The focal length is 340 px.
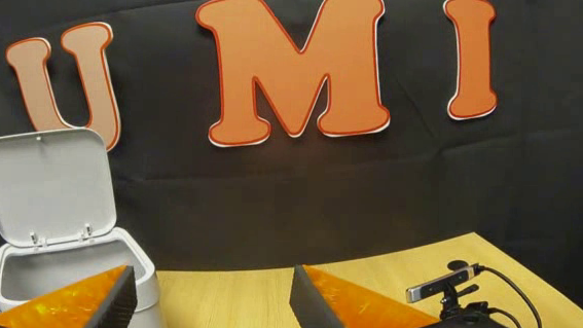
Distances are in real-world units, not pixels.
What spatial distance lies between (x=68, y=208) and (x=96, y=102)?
29.0cm

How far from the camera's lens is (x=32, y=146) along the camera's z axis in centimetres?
38.1

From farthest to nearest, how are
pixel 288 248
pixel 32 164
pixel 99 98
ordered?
1. pixel 288 248
2. pixel 99 98
3. pixel 32 164

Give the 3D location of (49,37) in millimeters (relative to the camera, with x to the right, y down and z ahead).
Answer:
(-550, -323, 554)

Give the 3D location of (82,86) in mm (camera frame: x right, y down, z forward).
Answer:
(-459, -186, 602)

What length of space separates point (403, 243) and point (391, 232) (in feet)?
0.223

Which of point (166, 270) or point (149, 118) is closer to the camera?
point (149, 118)

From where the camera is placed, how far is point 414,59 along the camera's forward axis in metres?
0.659

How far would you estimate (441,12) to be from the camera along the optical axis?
627 mm

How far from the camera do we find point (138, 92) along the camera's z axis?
24.20 inches

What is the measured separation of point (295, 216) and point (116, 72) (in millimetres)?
548

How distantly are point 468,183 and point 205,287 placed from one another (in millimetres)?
749

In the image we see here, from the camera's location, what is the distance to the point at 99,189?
48.2 centimetres

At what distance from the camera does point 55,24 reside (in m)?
0.545

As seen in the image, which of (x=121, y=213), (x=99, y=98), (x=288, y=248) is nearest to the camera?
(x=99, y=98)

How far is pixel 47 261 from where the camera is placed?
1.434ft

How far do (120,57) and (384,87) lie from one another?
56.9cm

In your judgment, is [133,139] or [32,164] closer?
[32,164]

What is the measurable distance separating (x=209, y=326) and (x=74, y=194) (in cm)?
44.9

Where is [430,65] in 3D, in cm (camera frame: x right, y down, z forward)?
(32.5, -23.1, 66.8)

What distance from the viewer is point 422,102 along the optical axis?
0.698 m

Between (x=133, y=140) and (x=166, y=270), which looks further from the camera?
(x=166, y=270)

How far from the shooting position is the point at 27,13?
524 mm
